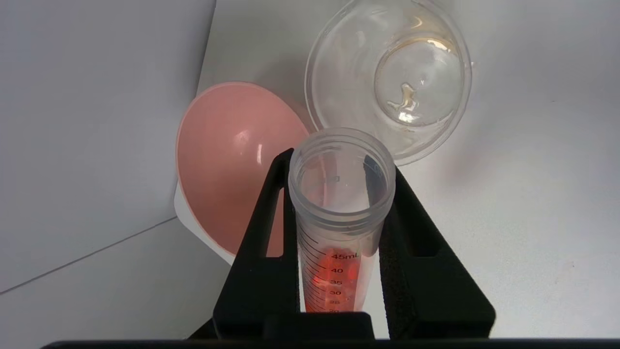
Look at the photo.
Query: please estimate depth for the pink bowl seen at (x=232, y=160)
(Unit: cm) Return JSON.
Result: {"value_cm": 31.4}
Query: Estimate the camera's range to the spot at pixel (x=374, y=229). (Unit: cm) Return JSON.
Result: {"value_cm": 9.4}
Query: i need the depth for the spot at pixel (x=611, y=132)
(Unit: cm) Return JSON.
Result: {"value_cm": 19.4}
